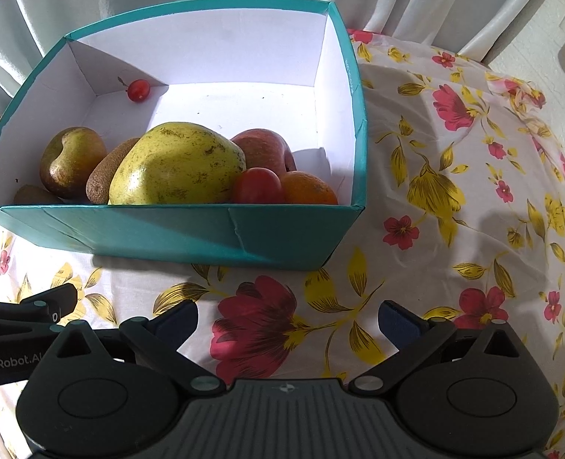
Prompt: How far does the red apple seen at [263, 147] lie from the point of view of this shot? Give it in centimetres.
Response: It's 16.1 cm away.

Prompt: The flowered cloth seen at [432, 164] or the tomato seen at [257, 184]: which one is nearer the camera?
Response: The closer one is the tomato.

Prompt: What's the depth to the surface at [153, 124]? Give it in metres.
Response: The camera is 0.252 m from the surface at [153, 124].

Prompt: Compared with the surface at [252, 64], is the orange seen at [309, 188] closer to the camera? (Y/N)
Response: Y

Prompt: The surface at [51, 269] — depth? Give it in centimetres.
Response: Depth: 19.6 cm.

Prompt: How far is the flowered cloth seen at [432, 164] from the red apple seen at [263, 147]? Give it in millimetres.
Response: Looks like 188 mm.

